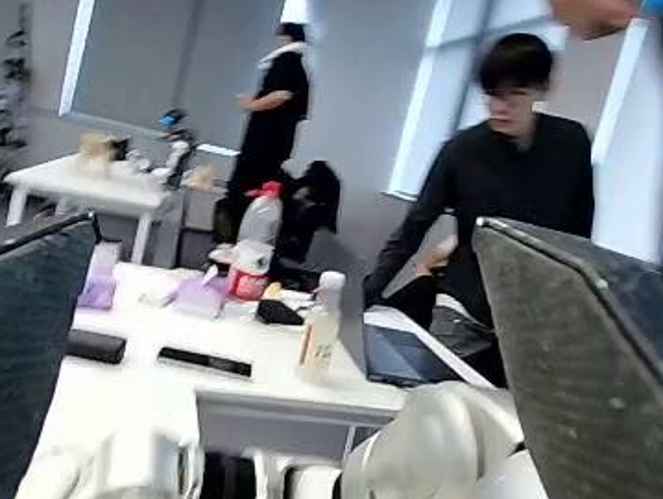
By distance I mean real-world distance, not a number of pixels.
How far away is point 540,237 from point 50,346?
74 millimetres

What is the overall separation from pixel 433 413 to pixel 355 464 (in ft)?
0.28

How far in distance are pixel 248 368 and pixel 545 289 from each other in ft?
3.16

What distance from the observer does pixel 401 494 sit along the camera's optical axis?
0.36 m

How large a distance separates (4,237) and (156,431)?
346 millimetres

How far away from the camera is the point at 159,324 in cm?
110.7

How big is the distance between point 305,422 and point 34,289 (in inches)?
34.71

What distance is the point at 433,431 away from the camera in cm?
34.9

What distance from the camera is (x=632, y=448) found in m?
0.06

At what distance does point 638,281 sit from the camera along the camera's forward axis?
69mm

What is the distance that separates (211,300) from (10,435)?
1197 mm

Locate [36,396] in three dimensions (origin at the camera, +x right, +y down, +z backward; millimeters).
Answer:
(-42, 21, -79)

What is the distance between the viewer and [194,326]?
3.751ft

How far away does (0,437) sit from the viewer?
0.07 meters

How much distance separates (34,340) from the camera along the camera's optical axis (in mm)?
77

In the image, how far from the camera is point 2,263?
68 millimetres

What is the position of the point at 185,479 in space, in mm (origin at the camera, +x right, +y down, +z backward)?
(-98, 152, -381)

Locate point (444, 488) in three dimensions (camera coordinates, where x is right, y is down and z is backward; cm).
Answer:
(6.4, 13.6, -33.6)
